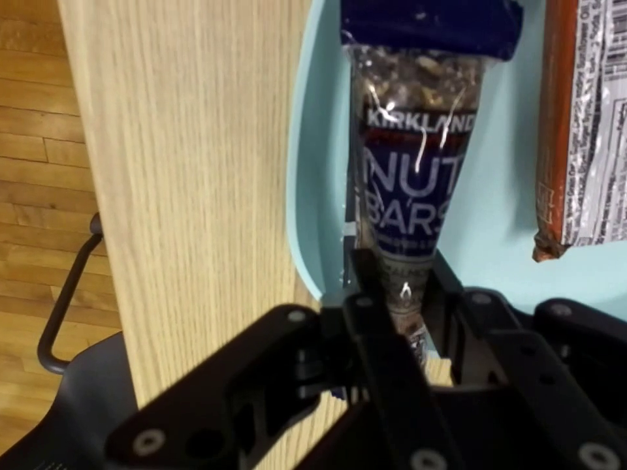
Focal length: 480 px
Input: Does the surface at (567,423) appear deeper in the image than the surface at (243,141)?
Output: no
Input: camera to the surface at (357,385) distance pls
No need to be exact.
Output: 10 cm
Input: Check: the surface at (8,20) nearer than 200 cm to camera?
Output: yes
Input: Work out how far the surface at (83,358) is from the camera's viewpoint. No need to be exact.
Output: 72 cm
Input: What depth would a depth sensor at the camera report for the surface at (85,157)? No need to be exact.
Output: 104 cm
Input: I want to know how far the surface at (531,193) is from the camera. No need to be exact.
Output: 20 cm
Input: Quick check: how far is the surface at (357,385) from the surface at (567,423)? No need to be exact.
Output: 4 cm
